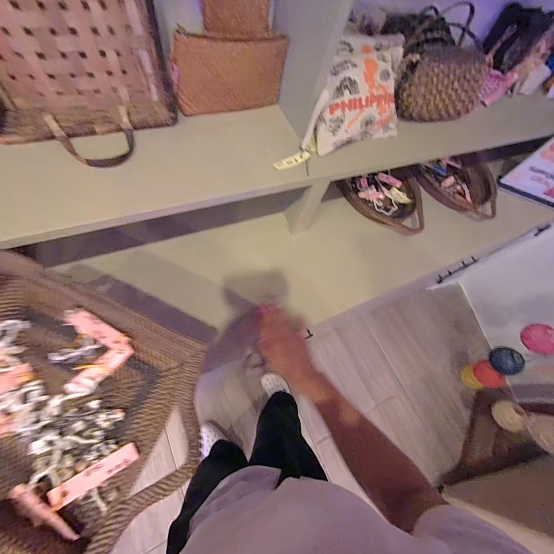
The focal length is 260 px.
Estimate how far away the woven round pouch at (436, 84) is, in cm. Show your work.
Opposite edges: (396, 81), (485, 81)
True size ≈ 19.3 cm
Size in pixels = 485 − 396 = 89 px
Depth = focal length × true size / size in pixels = 260 × 19.3 / 89 = 56.4 cm
